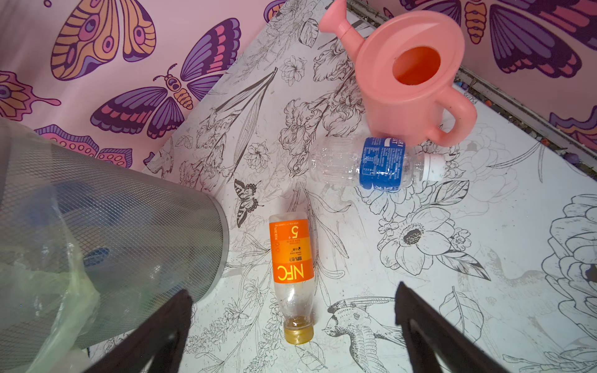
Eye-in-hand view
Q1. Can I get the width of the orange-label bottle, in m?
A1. 0.055

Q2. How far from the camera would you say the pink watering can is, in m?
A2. 0.213

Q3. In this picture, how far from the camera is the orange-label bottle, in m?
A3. 0.287

